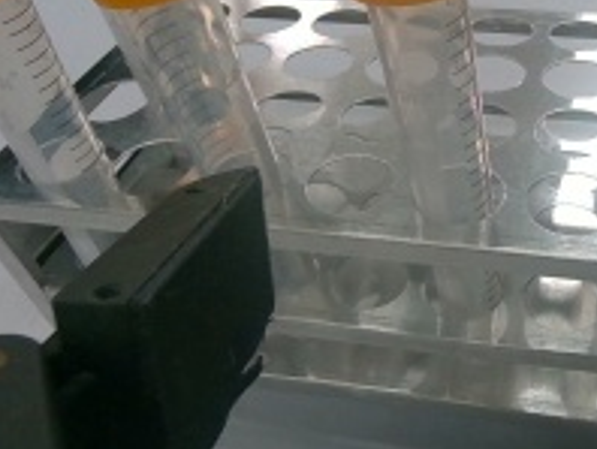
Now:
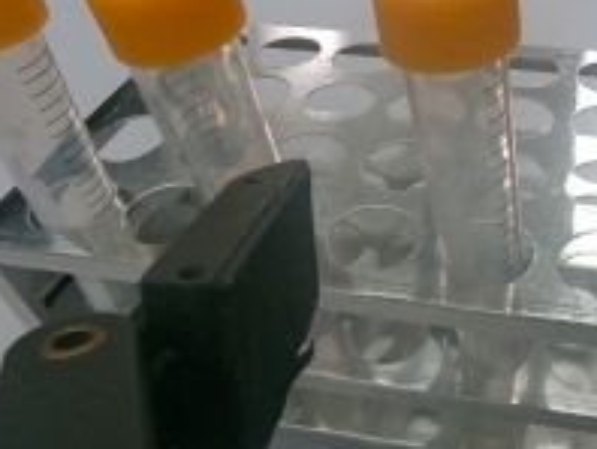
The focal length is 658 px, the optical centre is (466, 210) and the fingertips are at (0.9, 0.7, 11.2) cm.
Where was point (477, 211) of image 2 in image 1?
[448, 149]
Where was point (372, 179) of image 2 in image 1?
[350, 133]
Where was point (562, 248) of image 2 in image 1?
[531, 188]
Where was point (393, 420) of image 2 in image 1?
[379, 367]
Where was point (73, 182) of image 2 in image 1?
[61, 136]
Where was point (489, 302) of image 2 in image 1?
[463, 238]
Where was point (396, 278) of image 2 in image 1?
[372, 218]
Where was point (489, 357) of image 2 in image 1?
[466, 296]
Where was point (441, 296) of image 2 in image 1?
[416, 234]
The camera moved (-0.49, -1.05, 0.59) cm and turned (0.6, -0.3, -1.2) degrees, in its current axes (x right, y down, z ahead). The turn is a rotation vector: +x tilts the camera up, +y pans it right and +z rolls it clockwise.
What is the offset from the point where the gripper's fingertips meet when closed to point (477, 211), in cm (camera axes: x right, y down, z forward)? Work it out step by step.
Same point in image 1: (448, 149)
Lens distortion: small
With the camera's turn undone = (448, 149) rotated by (-0.6, 0.3, 1.2) degrees = (453, 156)
Parallax in y = 156 - 211 = -55 px
Pixels from centre = 156 - 210 = -54 px
Depth = (focal length · move down - pixels from centre · move ahead) / parallax = (658 · (-1.05) - (-54) · 0.59) / (-55) = (-690.9 - (-31.86)) / (-55) = -659.04 / (-55) = 12.0 cm
Right of the camera = (x - centre x) · depth / focal length = (477 - 466) · 12.0 / 658 = 0.2 cm
Down from the camera = (y - centre y) · depth / focal length = (211 - 210) · 12.0 / 658 = 0.0 cm
From the fingertips = (right, down, depth) - fingertips = (0.2, 0.0, 12.0) - (0.9, 0.7, 11.2) = (-0.7, -0.7, 0.8) cm
Is that point where the fingertips would close? maybe
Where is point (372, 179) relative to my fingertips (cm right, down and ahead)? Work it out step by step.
Same point in image 1: (350, 133)
Lens distortion: small
With the camera's turn undone = (350, 133) rotated by (-0.6, 0.3, 1.2) degrees = (355, 138)
Parallax in y = 138 - 179 = -41 px
Pixels from centre = 138 - 210 = -72 px
Depth = (focal length · move down - pixels from centre · move ahead) / parallax = (658 · (-1.05) - (-72) · 0.59) / (-41) = (-690.9 - (-42.48)) / (-41) = -648.42 / (-41) = 15.8 cm
Right of the camera = (x - centre x) · depth / focal length = (372 - 466) · 15.8 / 658 = -2.3 cm
Down from the camera = (y - centre y) · depth / focal length = (179 - 210) · 15.8 / 658 = -0.7 cm
From the fingertips = (right, down, depth) - fingertips = (-2.3, -0.7, 15.8) - (0.9, 0.7, 11.2) = (-3.2, -1.4, 4.6) cm
Is that point where the fingertips would close? no
